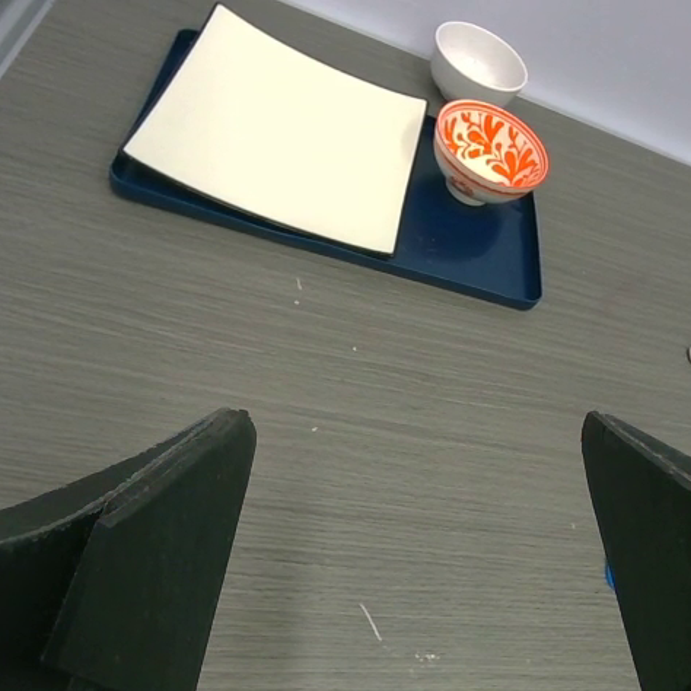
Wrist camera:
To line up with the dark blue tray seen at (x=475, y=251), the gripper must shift right.
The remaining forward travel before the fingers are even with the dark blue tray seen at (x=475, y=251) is 32.4 centimeters.
